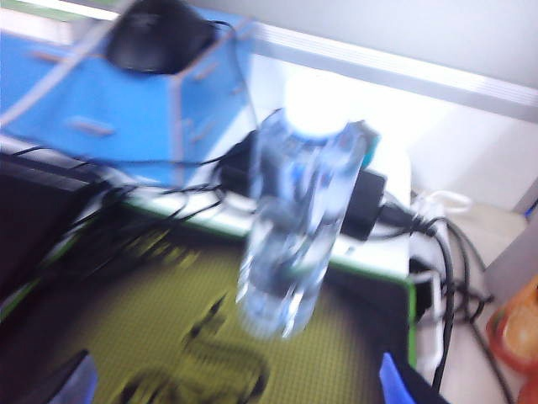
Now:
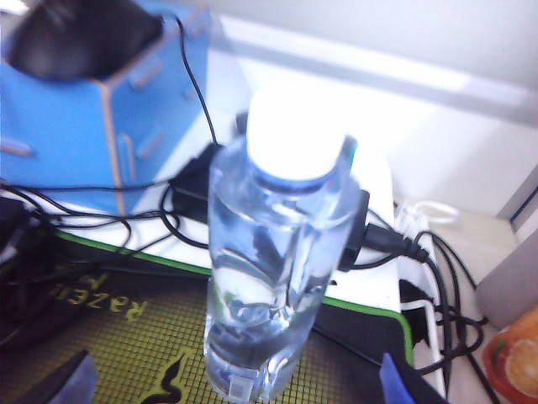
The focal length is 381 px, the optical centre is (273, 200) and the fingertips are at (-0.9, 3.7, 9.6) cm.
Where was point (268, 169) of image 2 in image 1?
[299, 126]
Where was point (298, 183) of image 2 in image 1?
[319, 136]
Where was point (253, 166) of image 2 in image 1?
[289, 125]
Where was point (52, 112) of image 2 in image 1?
[131, 99]
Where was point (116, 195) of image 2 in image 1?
[175, 171]
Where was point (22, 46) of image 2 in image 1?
[115, 44]
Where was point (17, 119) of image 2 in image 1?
[102, 104]
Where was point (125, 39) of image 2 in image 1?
[188, 42]
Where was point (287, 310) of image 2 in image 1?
[305, 241]
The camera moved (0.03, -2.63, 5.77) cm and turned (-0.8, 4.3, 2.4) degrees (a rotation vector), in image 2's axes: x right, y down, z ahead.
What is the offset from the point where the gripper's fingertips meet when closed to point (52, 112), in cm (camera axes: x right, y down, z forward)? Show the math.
Match in image 1: (131, 99)
Lens distortion: small
Corrected for the turn = (131, 99) rotated by (0.8, -4.3, -2.4) degrees = (92, 97)
Shift in x = 92 - 52 = 40 px
Pixels from centre = 92 - 273 = -181 px
Depth = (focal length · move right - pixels from centre · move ahead) / shift = (381 · 0.03 - (-181) · 5.77) / 40 = (11.43 - (-1044.37)) / 40 = 1055.8 / 40 = 26.4 cm
Right of the camera = (x - centre x) · depth / focal length = (52 - 273) · 26.4 / 381 = -15.3 cm
Down from the camera = (y - centre y) · depth / focal length = (112 - 200) · 26.4 / 381 = -6.1 cm
Offset = (right, down, depth) - fingertips = (-15.3, -6.1, 26.4) - (-0.9, 3.7, 9.6) = (-14.4, -9.8, 16.8) cm
Is that point where the fingertips would close? no
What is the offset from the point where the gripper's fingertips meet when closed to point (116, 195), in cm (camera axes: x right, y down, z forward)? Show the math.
Match in image 1: (175, 171)
Lens distortion: small
Corrected for the turn = (175, 171) rotated by (0.8, -4.3, -2.4) degrees = (142, 170)
Shift in x = 142 - 116 = 26 px
Pixels from centre = 142 - 273 = -131 px
Depth = (focal length · move right - pixels from centre · move ahead) / shift = (381 · 0.03 - (-131) · 5.77) / 26 = (11.43 - (-755.87)) / 26 = 767.3 / 26 = 29.5 cm
Right of the camera = (x - centre x) · depth / focal length = (116 - 273) · 29.5 / 381 = -12.2 cm
Down from the camera = (y - centre y) · depth / focal length = (195 - 200) · 29.5 / 381 = -0.4 cm
Offset = (right, down, depth) - fingertips = (-12.2, -0.4, 29.5) - (-0.9, 3.7, 9.6) = (-11.3, -4.1, 19.9) cm
Is that point where the fingertips would close? no
